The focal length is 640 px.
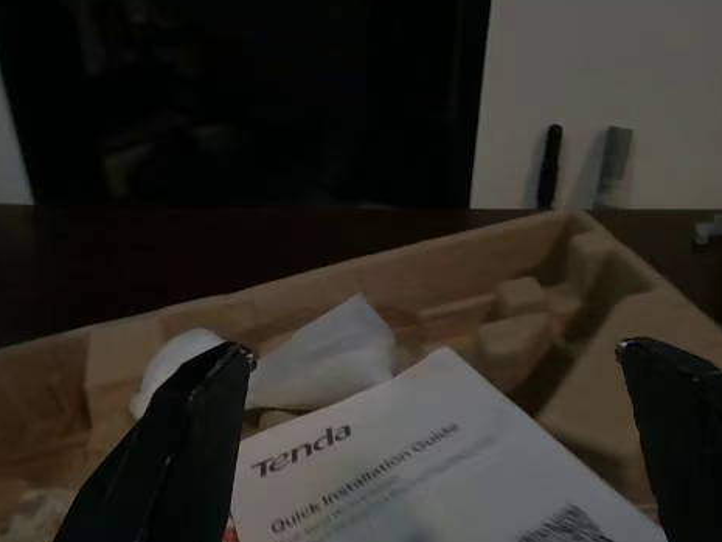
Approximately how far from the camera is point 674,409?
0.088m

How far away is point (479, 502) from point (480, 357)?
0.094 meters

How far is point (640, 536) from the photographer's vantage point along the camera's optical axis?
0.154 meters

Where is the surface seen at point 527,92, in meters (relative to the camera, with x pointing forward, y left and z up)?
(0.755, -0.200, 0.215)

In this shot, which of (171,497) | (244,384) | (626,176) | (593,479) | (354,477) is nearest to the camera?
(171,497)

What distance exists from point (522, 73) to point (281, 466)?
64.4 cm

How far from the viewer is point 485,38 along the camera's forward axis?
0.745 m

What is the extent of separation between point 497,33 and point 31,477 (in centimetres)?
66.8

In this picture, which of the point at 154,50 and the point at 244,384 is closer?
the point at 244,384

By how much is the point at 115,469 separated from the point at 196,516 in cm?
1.2

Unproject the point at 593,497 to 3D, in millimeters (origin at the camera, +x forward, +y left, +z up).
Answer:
(169, -63, -62)

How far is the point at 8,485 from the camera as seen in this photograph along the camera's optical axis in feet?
0.854

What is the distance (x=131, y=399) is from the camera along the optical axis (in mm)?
286

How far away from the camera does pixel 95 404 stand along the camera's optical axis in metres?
0.288

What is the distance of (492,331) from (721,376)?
195 mm

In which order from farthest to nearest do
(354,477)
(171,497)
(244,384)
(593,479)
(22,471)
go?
(22,471)
(354,477)
(593,479)
(244,384)
(171,497)

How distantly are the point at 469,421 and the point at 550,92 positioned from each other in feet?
2.053

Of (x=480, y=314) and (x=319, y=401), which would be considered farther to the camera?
(x=480, y=314)

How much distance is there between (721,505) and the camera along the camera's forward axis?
7.5 cm

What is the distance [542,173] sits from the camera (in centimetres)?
78.0

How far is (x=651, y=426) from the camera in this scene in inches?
3.76

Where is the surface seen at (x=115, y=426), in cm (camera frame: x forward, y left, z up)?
(28.2, 11.0, -7.0)

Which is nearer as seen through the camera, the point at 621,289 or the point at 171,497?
the point at 171,497
